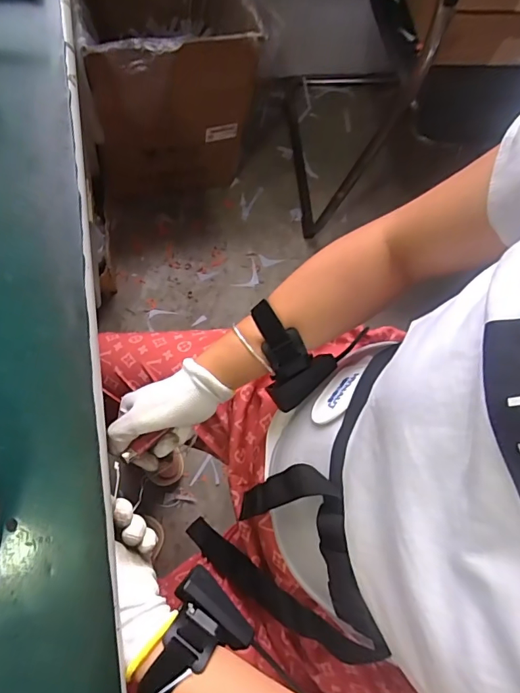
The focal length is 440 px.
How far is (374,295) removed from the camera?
1.339 ft

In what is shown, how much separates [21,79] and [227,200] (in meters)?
0.93

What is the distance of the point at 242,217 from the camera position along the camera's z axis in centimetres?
131.3

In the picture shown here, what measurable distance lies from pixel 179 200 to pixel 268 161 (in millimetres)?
317

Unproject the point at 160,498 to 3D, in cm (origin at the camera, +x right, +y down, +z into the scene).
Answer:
(-25.5, 36.2, 101.1)

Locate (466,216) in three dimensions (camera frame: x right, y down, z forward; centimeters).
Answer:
(12.7, -8.6, 33.1)

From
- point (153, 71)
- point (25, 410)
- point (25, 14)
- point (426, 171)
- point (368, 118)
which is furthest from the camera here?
point (368, 118)

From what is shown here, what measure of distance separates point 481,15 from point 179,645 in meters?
1.09

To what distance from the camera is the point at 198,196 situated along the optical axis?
1262 mm

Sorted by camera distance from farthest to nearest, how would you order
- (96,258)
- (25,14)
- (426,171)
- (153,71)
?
(426,171) → (96,258) → (153,71) → (25,14)

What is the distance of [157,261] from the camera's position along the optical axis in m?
1.19

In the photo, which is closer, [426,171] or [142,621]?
[142,621]

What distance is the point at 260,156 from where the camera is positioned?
137.2cm

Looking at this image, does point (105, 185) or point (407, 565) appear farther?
point (105, 185)

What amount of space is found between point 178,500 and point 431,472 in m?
0.88

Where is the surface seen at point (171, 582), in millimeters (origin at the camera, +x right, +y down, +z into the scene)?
(-122, 301, 542)

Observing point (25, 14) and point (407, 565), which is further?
point (25, 14)

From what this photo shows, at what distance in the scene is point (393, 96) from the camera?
1572 millimetres

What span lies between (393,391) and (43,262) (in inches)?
11.15

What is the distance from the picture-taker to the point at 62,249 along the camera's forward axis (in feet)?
1.15

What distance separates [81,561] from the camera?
0.29 m

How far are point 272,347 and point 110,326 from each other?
0.83 meters

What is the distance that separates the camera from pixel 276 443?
46.4 centimetres
